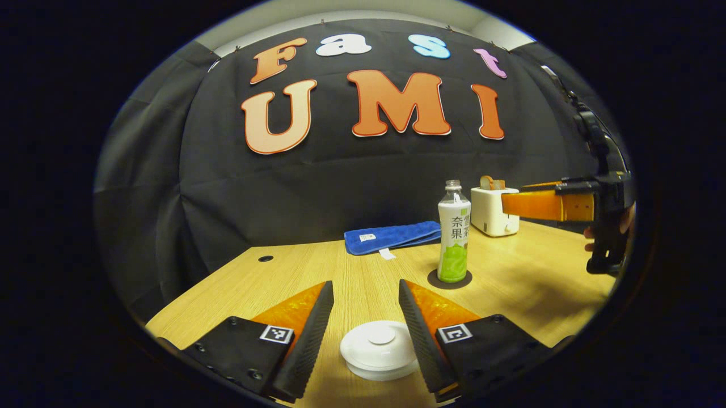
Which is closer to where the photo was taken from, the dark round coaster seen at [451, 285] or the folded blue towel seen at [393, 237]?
Closer: the dark round coaster
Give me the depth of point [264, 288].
That's 33.3 cm.
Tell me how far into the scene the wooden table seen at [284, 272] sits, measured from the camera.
It's 42.3 cm away.
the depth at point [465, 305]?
About 21.5 cm.
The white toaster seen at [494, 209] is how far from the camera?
42.3 cm or so.
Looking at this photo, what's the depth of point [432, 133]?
Estimated at 55.4 cm.
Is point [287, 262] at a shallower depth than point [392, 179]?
yep
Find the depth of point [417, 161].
It's about 59.1 cm away.
